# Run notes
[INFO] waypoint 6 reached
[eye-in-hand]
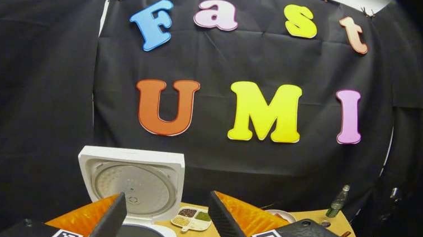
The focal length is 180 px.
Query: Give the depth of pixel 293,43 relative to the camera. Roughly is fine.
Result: 71cm.
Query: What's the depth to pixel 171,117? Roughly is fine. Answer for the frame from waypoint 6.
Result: 80cm.
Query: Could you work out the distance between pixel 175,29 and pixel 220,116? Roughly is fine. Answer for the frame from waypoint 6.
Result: 54cm.
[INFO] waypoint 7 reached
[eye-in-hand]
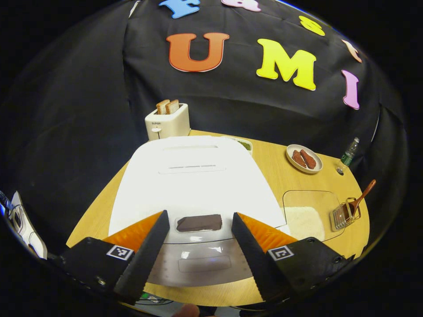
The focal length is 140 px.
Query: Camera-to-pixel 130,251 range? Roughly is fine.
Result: 6cm.
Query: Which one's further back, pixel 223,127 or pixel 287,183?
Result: Pixel 223,127.
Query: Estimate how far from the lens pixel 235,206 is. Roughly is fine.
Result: 18cm.
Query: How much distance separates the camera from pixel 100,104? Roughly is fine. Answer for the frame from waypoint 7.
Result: 47cm.
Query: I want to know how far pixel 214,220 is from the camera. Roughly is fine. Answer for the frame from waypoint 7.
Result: 16cm.
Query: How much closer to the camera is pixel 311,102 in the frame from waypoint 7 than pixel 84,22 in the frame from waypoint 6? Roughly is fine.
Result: 9cm.
